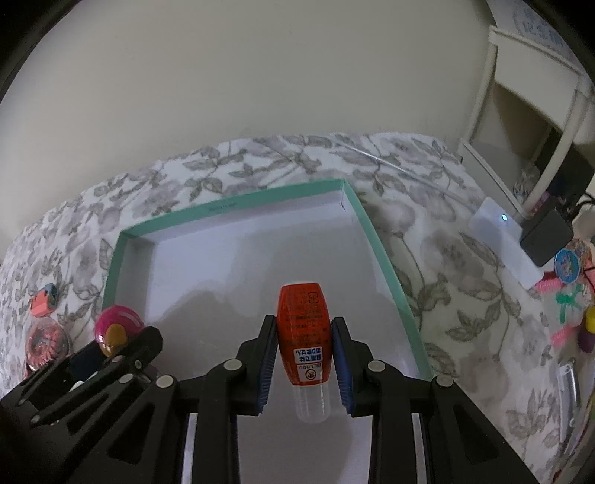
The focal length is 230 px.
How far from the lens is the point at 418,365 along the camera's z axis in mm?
123

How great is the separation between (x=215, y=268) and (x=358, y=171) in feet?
0.638

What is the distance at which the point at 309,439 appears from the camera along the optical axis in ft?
0.381

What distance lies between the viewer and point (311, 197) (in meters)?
0.208

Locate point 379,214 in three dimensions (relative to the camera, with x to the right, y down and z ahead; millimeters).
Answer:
(79, -48, 217)

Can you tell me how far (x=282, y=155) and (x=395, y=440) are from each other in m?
0.302

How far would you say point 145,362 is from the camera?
0.100m

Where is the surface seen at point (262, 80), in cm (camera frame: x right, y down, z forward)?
(-5.6, -26.1, 24.9)

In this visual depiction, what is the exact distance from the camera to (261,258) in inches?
7.45

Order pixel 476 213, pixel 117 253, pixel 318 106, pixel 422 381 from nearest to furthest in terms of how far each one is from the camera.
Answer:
pixel 422 381
pixel 117 253
pixel 476 213
pixel 318 106

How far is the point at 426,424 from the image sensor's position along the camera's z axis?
58 millimetres

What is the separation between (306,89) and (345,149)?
115 millimetres

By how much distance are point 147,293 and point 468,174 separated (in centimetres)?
44.4

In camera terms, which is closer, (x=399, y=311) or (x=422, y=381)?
(x=422, y=381)

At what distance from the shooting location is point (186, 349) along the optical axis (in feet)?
0.488

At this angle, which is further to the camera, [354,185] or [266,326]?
[354,185]

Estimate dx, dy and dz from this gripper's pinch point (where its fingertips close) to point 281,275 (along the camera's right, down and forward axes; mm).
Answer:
(-17, -26, 52)

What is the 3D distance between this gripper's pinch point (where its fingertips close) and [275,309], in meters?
0.042

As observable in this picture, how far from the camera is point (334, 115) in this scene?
30.4 centimetres

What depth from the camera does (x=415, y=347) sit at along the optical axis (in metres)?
0.128

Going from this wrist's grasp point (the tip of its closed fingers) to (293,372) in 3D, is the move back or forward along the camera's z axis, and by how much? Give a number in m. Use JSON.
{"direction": "back", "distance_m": 0.023}

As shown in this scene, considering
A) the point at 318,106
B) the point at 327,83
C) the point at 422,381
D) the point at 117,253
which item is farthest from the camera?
the point at 318,106

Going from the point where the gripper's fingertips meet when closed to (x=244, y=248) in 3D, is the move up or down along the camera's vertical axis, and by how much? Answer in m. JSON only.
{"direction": "up", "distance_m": 0.048}

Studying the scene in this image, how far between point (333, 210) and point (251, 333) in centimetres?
13.4

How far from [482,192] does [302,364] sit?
340mm

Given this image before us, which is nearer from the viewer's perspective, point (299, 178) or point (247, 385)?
point (247, 385)

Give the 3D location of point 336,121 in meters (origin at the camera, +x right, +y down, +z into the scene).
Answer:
(0.056, -0.224, 0.312)
